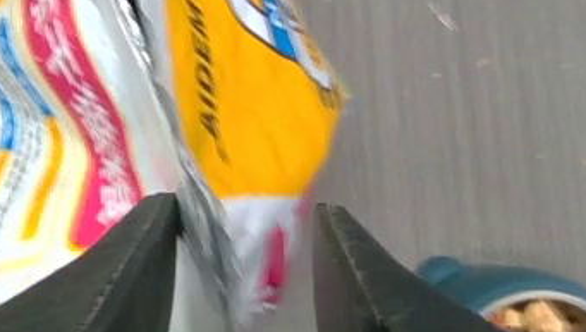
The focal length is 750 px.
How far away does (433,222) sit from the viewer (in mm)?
469

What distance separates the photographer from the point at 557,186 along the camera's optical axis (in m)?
0.500

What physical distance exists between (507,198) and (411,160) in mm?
70

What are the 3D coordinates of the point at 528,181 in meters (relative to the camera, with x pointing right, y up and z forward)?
(0.153, -0.010, 0.494)

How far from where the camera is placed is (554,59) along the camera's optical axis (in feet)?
1.704

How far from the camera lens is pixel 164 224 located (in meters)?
0.138

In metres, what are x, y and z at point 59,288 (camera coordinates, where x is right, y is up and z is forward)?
(-0.031, -0.016, 0.098)

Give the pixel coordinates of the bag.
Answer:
(107,28)

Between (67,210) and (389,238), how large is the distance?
0.958 feet

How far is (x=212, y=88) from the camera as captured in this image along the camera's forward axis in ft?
0.571

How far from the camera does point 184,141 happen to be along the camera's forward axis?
16.2 cm

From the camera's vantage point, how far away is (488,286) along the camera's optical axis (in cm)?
41.4

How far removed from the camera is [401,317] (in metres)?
0.089
